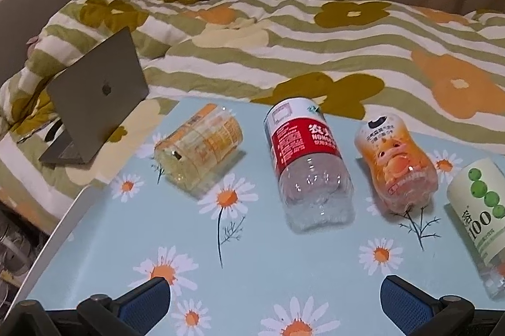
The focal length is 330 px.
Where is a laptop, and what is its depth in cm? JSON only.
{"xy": [97, 98], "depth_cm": 62.9}
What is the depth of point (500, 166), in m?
0.321
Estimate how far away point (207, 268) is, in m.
0.286
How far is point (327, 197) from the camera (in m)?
0.294
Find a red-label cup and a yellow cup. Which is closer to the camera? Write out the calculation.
Red-label cup: pixel (308, 173), depth ≈ 27.6 cm
Yellow cup: pixel (198, 151), depth ≈ 30.7 cm
Compare the depths: 27.6 < 30.7
Answer: red-label cup
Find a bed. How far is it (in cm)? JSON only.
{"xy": [370, 46], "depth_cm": 77.1}
